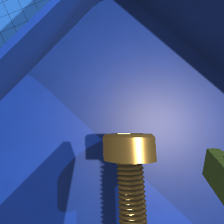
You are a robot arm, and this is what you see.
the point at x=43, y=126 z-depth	20 cm
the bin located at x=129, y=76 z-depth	22 cm
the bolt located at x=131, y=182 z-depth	19 cm
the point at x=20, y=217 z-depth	19 cm
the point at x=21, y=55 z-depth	15 cm
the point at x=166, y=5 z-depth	20 cm
